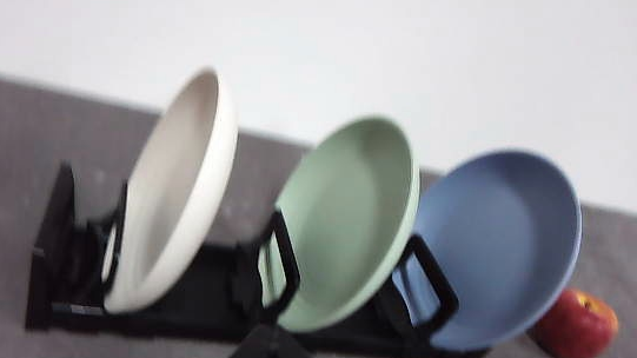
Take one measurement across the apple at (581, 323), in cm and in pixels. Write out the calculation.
Real size ≈ 7.9 cm
Endpoints: (552, 357), (602, 300)
Size in pixels = √((602 - 552)² + (357 - 300)²) = 76 px
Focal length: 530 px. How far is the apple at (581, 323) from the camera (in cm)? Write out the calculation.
Distance = focal length · real size / size in pixels = 530 · 7.9 / 76 = 55.1 cm
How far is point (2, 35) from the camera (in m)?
0.66
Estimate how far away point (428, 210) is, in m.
0.57
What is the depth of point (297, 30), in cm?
70.7
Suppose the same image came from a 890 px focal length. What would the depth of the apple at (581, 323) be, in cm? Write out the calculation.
Distance = focal length · real size / size in pixels = 890 · 7.9 / 76 = 92.5 cm
